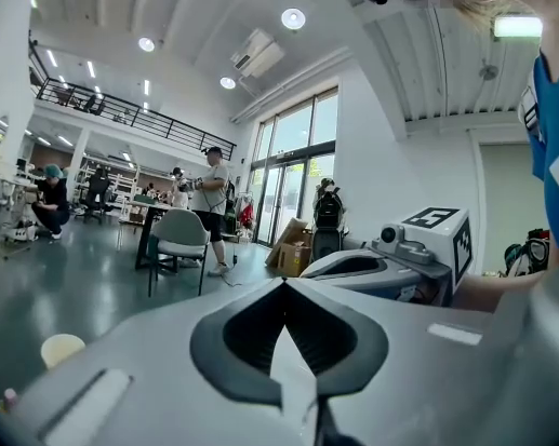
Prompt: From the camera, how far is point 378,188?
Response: About 229.5 cm.

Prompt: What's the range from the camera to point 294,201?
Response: About 402.4 cm.

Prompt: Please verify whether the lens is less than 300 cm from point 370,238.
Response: Yes.

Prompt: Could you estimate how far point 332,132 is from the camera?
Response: About 330.8 cm.

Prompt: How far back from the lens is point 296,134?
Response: About 417.6 cm.

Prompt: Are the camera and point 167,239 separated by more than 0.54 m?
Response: Yes.

